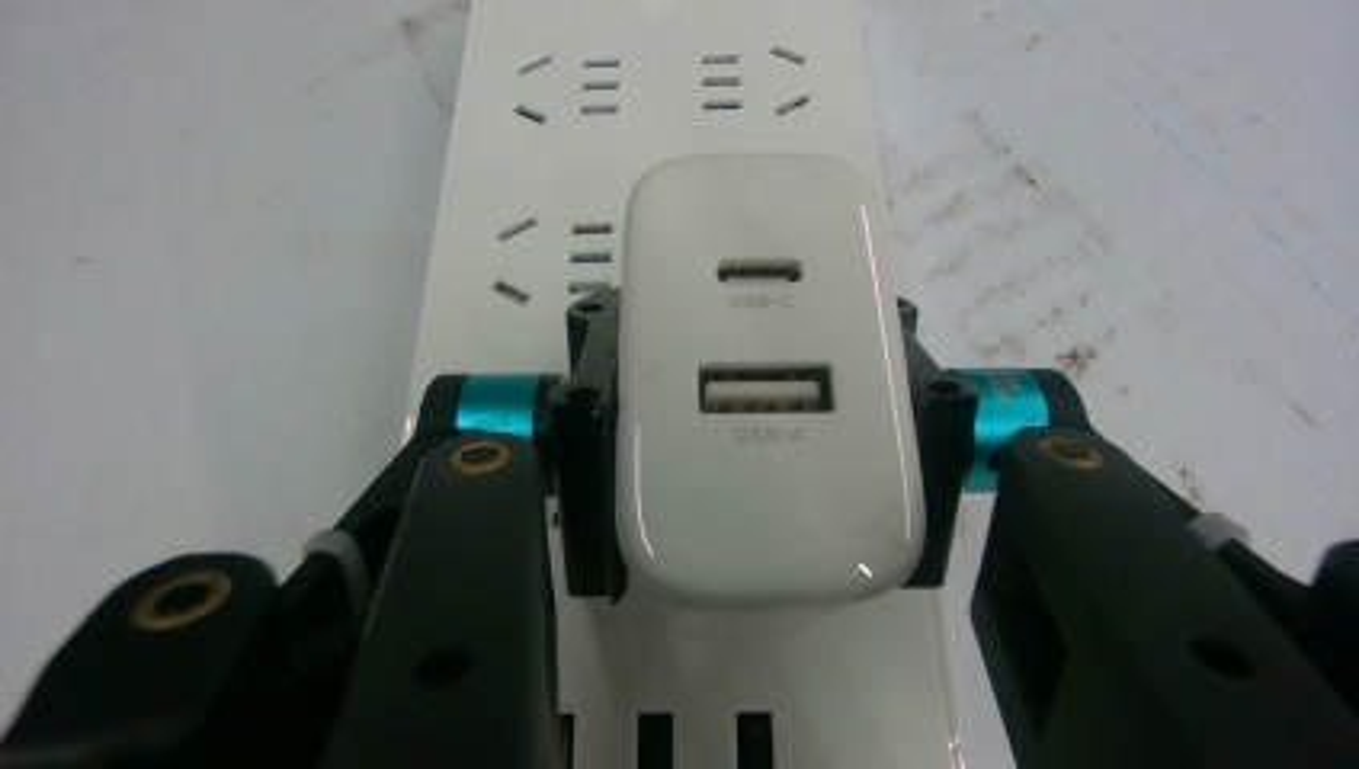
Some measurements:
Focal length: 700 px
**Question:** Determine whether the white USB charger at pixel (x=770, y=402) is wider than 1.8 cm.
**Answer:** Yes

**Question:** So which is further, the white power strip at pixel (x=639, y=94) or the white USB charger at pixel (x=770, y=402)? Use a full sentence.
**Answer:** Of the white power strip at pixel (x=639, y=94) and the white USB charger at pixel (x=770, y=402), the one sitting further away is the white power strip.

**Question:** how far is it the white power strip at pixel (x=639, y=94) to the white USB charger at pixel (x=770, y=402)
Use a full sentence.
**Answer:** Measured in 3D, the distance from the white power strip at pixel (x=639, y=94) to the white USB charger at pixel (x=770, y=402) is 0.087 m.

